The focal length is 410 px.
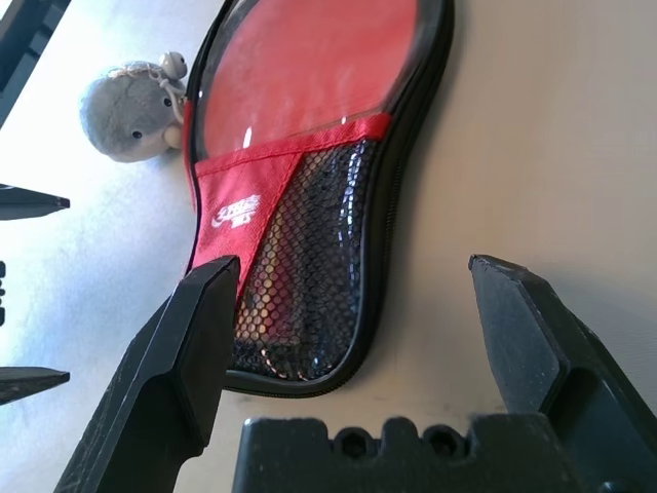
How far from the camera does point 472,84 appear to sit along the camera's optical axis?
184mm

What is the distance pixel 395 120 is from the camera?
7.11 inches

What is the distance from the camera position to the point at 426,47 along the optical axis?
0.615 ft

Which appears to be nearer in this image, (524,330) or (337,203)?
(524,330)

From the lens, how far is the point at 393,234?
181 mm

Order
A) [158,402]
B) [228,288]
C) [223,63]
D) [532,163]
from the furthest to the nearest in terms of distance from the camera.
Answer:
[223,63]
[532,163]
[228,288]
[158,402]

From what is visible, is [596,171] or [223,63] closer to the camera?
[596,171]

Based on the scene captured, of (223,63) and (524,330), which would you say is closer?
(524,330)

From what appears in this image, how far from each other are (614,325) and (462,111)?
4.21 inches

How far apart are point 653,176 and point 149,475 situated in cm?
16.6

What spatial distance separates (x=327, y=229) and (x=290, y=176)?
4.0cm

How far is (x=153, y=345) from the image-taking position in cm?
8.4

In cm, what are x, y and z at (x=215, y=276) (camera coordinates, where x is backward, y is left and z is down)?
(-10.6, 2.8, 0.8)

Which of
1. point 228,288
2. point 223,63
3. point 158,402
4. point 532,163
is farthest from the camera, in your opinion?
point 223,63

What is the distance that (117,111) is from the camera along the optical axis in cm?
28.0

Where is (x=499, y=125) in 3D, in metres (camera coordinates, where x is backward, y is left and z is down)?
(-0.169, -0.075, -0.051)

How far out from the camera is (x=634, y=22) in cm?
15.4

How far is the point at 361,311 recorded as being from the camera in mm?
158

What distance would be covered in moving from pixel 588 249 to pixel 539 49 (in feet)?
0.303

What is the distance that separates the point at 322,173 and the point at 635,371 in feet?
0.452

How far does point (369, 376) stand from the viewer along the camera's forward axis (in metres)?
0.164

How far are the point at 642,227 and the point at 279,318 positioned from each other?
0.446ft

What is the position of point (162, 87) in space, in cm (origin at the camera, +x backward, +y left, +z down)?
(-28.3, 11.3, -11.2)
